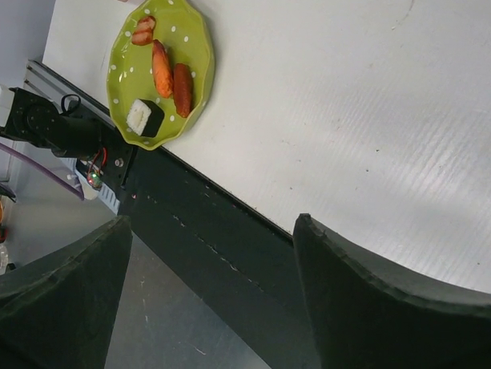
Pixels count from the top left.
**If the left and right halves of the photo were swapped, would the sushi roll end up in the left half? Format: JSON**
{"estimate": "no"}

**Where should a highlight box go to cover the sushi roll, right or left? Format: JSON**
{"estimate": "left"}

